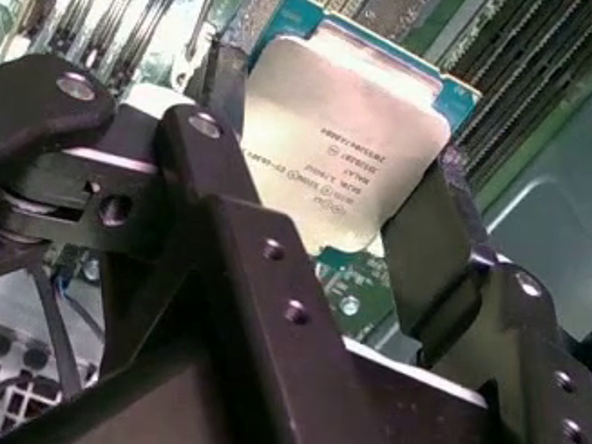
[request] The spot at (426, 29) is further than the spot at (142, 408) by how much?
[reply] Approximately 15.7 cm.
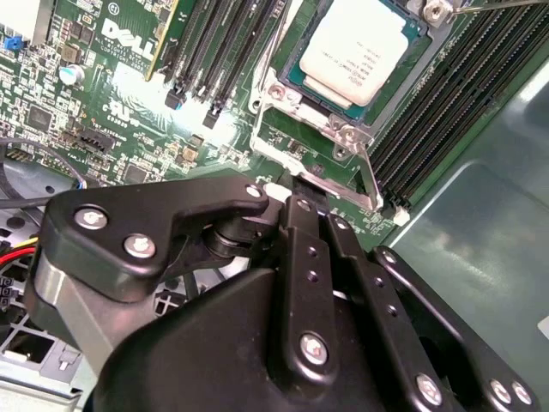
[request] The spot at (337, 179) is further than the spot at (462, 305) by how much?
[reply] Approximately 5.0 cm.
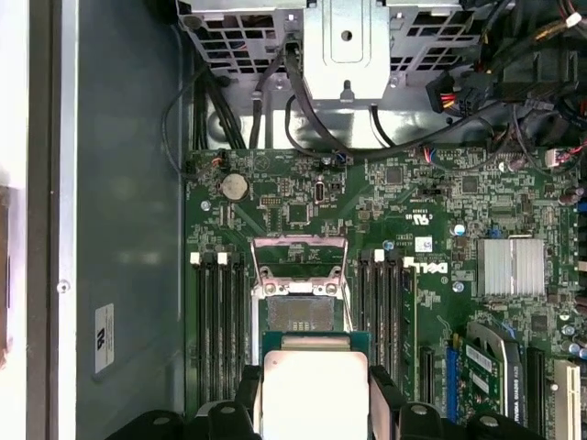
[request] The spot at (314, 272) is further than the spot at (283, 390) by how much?
[reply] Approximately 13.9 cm.
